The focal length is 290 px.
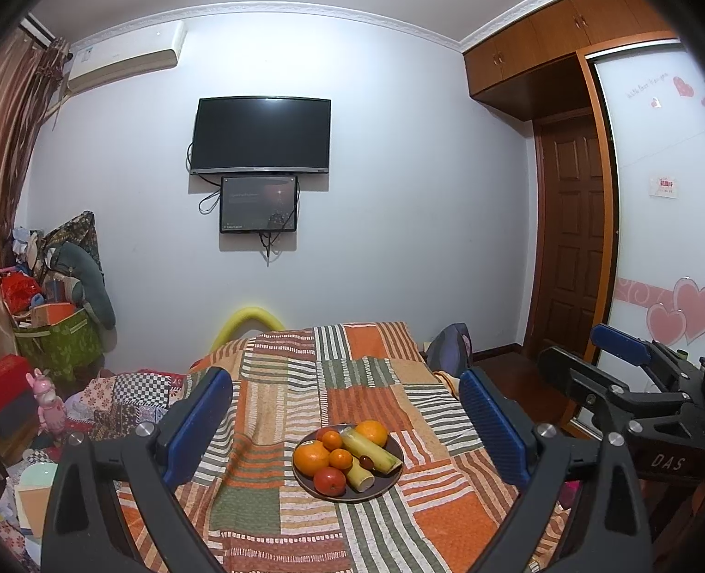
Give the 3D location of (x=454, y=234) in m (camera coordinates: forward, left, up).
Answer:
(1.793, -0.684, 0.347)

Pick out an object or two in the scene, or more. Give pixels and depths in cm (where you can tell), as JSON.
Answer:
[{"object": "wall TV", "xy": [262, 135], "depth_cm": 125.5}, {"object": "dark round plate", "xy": [386, 486], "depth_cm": 36.8}, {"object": "red apple", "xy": [329, 480], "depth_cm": 35.1}, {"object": "patchwork-covered table", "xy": [429, 527]}, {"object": "wooden door", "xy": [573, 241], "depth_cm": 162.2}, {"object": "small dark red fruit", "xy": [367, 461], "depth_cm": 39.2}]

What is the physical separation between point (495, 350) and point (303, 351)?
1.93 meters

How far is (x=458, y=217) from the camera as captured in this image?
1.78 metres

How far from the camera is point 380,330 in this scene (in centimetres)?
95.5

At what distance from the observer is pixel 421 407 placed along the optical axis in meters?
0.60

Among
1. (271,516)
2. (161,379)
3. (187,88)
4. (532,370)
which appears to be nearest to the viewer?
(271,516)

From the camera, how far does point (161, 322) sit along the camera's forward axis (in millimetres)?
1325

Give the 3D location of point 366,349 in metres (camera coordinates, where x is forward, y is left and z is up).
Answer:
(0.847, -0.043, -0.189)

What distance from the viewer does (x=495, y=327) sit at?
209.1 centimetres

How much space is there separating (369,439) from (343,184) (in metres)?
1.36

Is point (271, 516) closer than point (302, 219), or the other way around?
point (271, 516)

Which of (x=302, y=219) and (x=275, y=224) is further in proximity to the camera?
(x=302, y=219)

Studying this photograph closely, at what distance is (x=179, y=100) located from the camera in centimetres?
111.5

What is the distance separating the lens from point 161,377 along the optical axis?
2.608 ft

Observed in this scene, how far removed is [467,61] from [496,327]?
7.081 feet

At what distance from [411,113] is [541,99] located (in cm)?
102.8

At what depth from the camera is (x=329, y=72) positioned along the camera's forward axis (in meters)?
1.34
